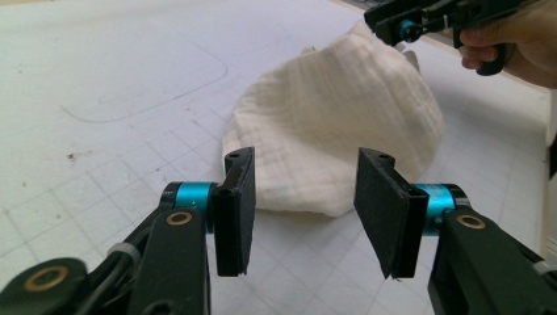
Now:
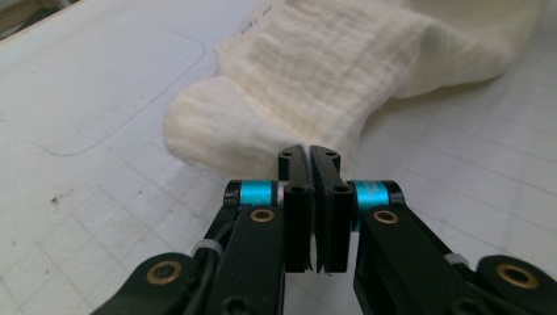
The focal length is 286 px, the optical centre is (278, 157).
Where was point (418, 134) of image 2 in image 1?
hidden
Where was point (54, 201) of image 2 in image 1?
[70, 157]
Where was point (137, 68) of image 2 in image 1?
[163, 67]
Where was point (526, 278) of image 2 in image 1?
on the gripper
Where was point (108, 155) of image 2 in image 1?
[129, 131]
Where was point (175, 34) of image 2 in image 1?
[202, 50]
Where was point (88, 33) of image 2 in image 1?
[118, 22]
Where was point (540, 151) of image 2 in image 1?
hidden
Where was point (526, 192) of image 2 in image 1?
hidden
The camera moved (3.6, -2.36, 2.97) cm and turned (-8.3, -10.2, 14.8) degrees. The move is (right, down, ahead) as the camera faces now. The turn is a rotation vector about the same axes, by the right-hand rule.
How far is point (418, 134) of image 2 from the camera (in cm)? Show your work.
Same point in image 1: hidden, so can't triangulate
Depth by eye ≈ 16.2 cm
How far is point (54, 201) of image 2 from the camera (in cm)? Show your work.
Same point in image 1: (70, 157)
Lens distortion: small
With the camera's turn undone = (70, 157) rotated by (8.3, 10.2, -14.8) degrees = (140, 160)
Parallax in x = 140 - 54 = 86 px
Pixels from centre = 140 - 278 = -138 px
Depth = (focal length · move right - pixels from centre · move ahead) / parallax = (286 · 3.6 - (-138) · 2.97) / 86 = (1029.6 - (-409.86)) / 86 = 1439.46 / 86 = 16.7 cm
